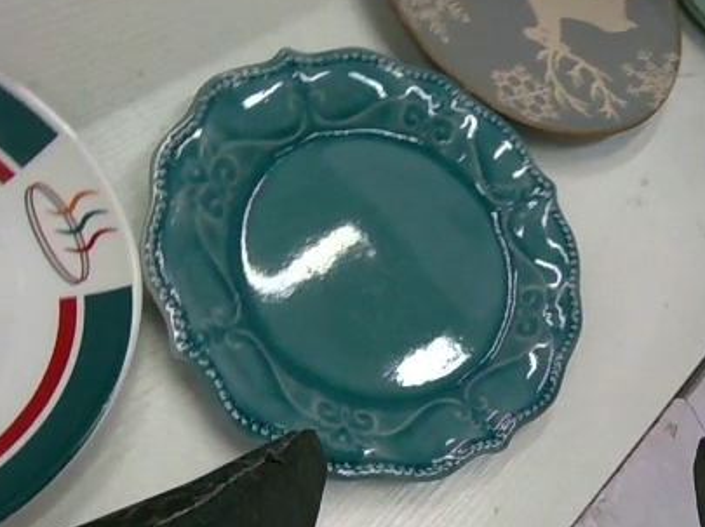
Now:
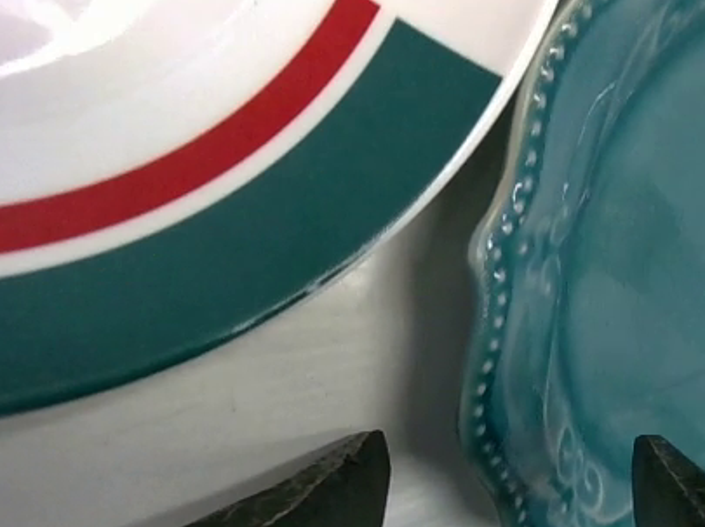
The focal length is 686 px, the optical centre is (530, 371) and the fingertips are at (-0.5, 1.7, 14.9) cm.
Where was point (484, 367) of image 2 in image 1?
[221, 395]
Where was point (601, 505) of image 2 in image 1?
[378, 427]
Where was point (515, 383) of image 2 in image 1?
[253, 394]
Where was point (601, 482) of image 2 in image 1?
[375, 417]
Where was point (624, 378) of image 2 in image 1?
[347, 358]
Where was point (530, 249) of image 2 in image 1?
[205, 335]
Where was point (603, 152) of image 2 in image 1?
[235, 274]
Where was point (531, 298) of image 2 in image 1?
[227, 354]
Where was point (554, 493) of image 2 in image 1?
[327, 433]
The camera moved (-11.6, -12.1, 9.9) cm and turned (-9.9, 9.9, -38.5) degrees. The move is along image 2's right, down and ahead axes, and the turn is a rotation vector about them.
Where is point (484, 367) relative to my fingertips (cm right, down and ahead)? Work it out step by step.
Match in image 1: (221, 395)
Lens distortion: small
With the camera's turn undone = (221, 395) rotated by (9.9, -9.9, 38.5) degrees = (162, 13)
Shift in y = 13 − 367 = -354 px
Pixels from centre = 13 − 371 = -358 px
Depth = (focal length × move down − pixels from centre × move ahead) ÷ shift = (686 × (-12.1) − (-358) × 9.9) ÷ (-354) = (-8300.6 − (-3544.2)) ÷ (-354) = -4756.4 ÷ (-354) = 13.4 cm
Right of the camera = (x − centre x) × depth ÷ focal length = (484 − 530) × 13.4 ÷ 686 = -0.9 cm
Down from the camera = (y − centre y) × depth ÷ focal length = (367 − 371) × 13.4 ÷ 686 = -0.1 cm
From the fingertips = (right, down, depth) − fingertips = (-0.9, -0.1, 13.4) − (-0.5, 1.7, 14.9) = (-0.4, -1.8, -1.5) cm
Between the fingers? no
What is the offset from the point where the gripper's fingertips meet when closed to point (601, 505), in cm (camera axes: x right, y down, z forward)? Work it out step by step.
Match in image 1: (378, 427)
Lens distortion: small
With the camera's turn undone = (378, 427) rotated by (9.9, -9.9, 38.5) degrees = (291, 162)
Shift in y = 162 − 505 = -343 px
Pixels from centre = 162 − 371 = -209 px
Depth = (focal length × move down − pixels from centre × move ahead) ÷ shift = (686 × (-12.1) − (-209) × 9.9) ÷ (-343) = (-8300.6 − (-2069.1)) ÷ (-343) = -6231.5 ÷ (-343) = 18.2 cm
Right of the camera = (x − centre x) × depth ÷ focal length = (601 − 530) × 18.2 ÷ 686 = 1.9 cm
Down from the camera = (y − centre y) × depth ÷ focal length = (505 − 371) × 18.2 ÷ 686 = 3.6 cm
From the fingertips = (right, down, depth) − fingertips = (1.9, 3.6, 18.2) − (-0.5, 1.7, 14.9) = (2.4, 1.9, 3.3) cm
Between the fingers? no
